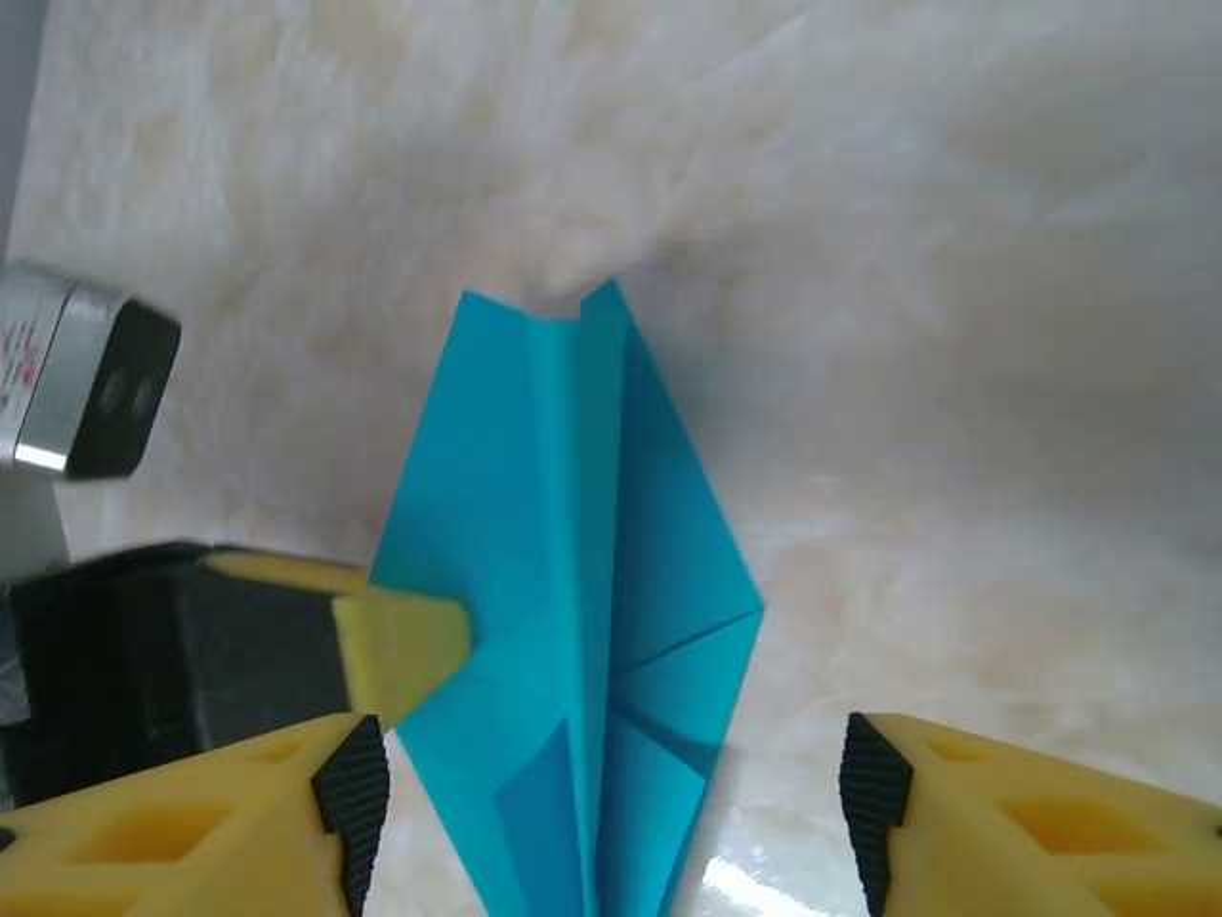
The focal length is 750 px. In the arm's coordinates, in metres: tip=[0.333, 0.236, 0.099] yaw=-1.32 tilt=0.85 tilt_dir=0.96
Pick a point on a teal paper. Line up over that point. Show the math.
Teal paper: pixel (554, 507)
Where the gripper would land: (854, 678)
Gap right in the image ≈ -0.064 m
Gap up in the image ≈ 0.039 m
Image right, in the arm's axes = (cos(yaw), sin(yaw)) = (cos(-1.32), sin(-1.32)) = (0.248, -0.969)
Image up, in the arm's axes = (-sin(yaw), cos(yaw)) = (0.969, 0.248)
Move = gap right * image right + gap up * image up = -0.064 * (0.248, -0.969) + 0.039 * (0.969, 0.248) = (0.022, 0.072) m
Goal = tip + move = (0.333, 0.236) + (0.022, 0.072) = (0.355, 0.308) m
Length of the move = sqrt(0.022^2 + 0.072^2) = 0.075 m
Lined up before moving (within 0.02 m)? 0.075 >= 0.02, so no
